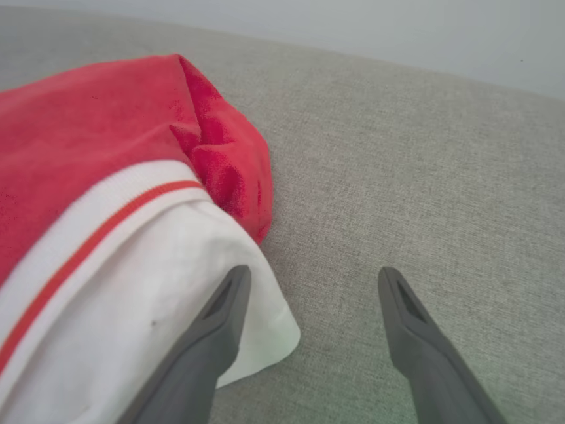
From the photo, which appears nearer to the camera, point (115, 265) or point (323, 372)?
point (115, 265)

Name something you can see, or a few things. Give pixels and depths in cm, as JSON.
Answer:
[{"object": "white sleeve", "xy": [153, 312], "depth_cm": 9.5}]

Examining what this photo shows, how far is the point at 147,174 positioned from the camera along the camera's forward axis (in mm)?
102

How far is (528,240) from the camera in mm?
156

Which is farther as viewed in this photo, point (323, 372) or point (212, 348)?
point (323, 372)

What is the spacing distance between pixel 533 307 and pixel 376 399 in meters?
0.084

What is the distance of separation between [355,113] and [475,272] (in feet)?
0.423

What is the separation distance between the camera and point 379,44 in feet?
1.347

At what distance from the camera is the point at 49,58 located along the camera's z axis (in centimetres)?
29.1

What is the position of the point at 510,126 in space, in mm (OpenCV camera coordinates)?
(159, -60, 214)

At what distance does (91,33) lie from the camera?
0.326m

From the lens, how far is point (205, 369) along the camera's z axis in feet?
0.245

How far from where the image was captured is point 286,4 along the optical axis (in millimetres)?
414

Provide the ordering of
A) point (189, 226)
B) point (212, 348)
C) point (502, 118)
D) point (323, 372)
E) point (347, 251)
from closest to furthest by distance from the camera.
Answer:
point (212, 348) < point (189, 226) < point (323, 372) < point (347, 251) < point (502, 118)

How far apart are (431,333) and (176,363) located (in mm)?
60

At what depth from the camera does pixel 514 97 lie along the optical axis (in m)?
0.240

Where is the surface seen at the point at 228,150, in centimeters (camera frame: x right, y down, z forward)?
(-2.1, -2.4, 13.2)
